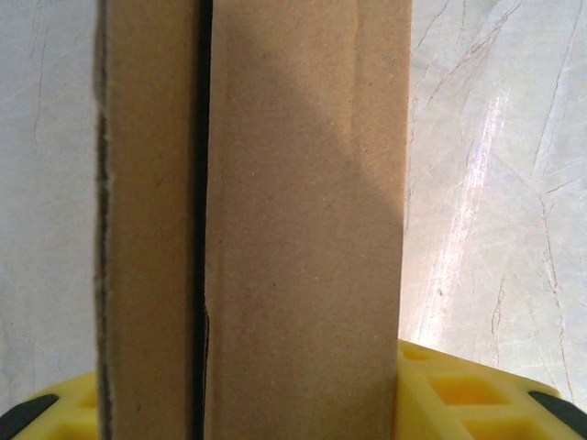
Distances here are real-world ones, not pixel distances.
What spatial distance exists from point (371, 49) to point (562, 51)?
0.678 feet

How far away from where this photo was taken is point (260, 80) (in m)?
0.07

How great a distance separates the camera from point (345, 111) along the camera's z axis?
0.228 feet

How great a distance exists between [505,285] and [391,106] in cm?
18.5

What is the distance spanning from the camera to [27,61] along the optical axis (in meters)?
0.21

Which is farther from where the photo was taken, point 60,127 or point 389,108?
point 60,127

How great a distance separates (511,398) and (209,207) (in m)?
0.06

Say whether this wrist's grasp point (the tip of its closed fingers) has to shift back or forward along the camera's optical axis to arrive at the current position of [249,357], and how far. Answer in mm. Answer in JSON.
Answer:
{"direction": "back", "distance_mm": 23}

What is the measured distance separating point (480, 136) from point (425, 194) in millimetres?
47

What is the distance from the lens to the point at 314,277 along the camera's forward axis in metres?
0.07

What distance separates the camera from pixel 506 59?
0.21 metres

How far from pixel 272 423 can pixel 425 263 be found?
0.529 feet

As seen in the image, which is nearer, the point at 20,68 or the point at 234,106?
the point at 234,106

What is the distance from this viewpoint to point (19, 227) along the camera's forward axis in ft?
0.69

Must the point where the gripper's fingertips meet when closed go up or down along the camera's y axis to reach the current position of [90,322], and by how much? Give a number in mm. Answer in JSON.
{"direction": "down", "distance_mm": 25}

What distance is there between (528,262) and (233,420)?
205 millimetres

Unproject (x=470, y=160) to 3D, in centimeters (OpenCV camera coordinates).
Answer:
(10.6, -3.5, 20.7)

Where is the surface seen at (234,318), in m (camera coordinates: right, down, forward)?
(-0.010, 0.019, 0.070)

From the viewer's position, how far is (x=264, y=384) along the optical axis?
7.0 cm

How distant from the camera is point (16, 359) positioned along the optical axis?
0.21m

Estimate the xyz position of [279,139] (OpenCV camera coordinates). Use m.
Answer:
(-0.002, -0.016, 0.069)

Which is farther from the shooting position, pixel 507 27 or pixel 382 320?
pixel 507 27

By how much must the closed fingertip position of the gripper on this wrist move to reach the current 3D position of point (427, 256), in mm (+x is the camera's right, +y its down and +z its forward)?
(80, -15, 116)

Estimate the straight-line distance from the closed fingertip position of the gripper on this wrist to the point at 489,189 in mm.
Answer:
172

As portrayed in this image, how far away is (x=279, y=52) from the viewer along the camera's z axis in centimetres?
6.9
